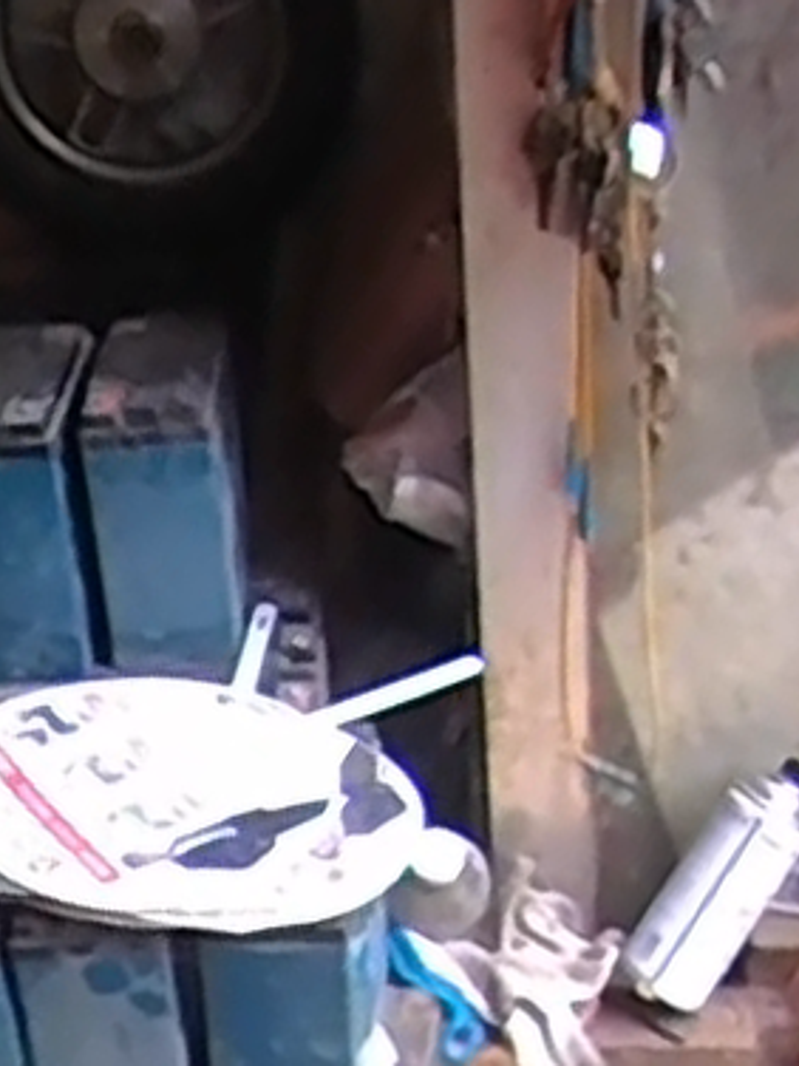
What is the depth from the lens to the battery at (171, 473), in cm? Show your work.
Edge pixels: (147, 315), (178, 673)
Physical size across the view: about 23.0 cm
Size in pixels = sqrt((178 - 147)^2 + (673 - 315)^2) = 359 px
Focal length: about 1770 px
Depth = focal length * physical size / size in pixels = 1770 * 23.0 / 359 = 113.4 cm
